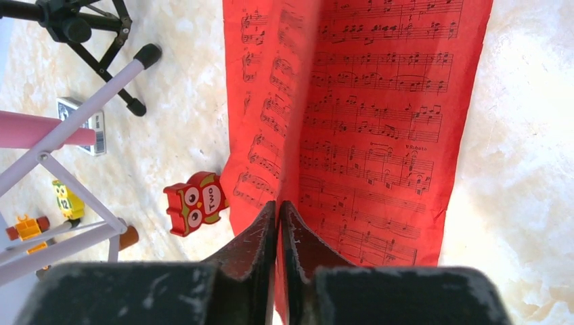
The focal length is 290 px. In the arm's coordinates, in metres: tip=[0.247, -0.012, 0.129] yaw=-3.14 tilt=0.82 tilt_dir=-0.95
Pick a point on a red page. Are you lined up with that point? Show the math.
Red page: pixel (349, 107)
Spot straight below the gripper: (353, 162)
Error right in the picture: about -0.006 m
Error up in the picture: about 0.044 m
Picture right, in the arm's axes = (cos(yaw), sin(yaw)) = (cos(-3.14), sin(-3.14)) = (-1.000, -0.002)
Picture up, in the arm's axes = (-sin(yaw), cos(yaw)) = (0.002, -1.000)
Move = error right * picture right + error up * picture up = -0.006 * (-1.000, -0.002) + 0.044 * (0.002, -1.000) = (0.006, -0.044) m
New position = tip + move = (0.247, -0.012) + (0.006, -0.044) = (0.253, -0.056) m
Distance to move = sqrt(0.006^2 + (-0.044)^2) = 0.044 m
Lined up (within 0.02 m)? 0.044 >= 0.02, so no
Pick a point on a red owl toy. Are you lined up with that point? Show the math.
Red owl toy: pixel (196, 198)
Spot straight below the gripper: (353, 162)
Error right in the picture: about -0.140 m
Error up in the picture: about -0.046 m
Picture right, in the arm's axes = (cos(yaw), sin(yaw)) = (cos(-3.14), sin(-3.14)) = (-1.000, -0.002)
Picture up, in the arm's axes = (-sin(yaw), cos(yaw)) = (0.002, -1.000)
Move = error right * picture right + error up * picture up = -0.140 * (-1.000, -0.002) + (-0.046) * (0.002, -1.000) = (0.140, 0.046) m
New position = tip + move = (0.247, -0.012) + (0.140, 0.046) = (0.387, 0.034) m
Distance to move = sqrt(0.140^2 + 0.046^2) = 0.147 m
Lined up (within 0.02 m)? 0.147 >= 0.02, so no
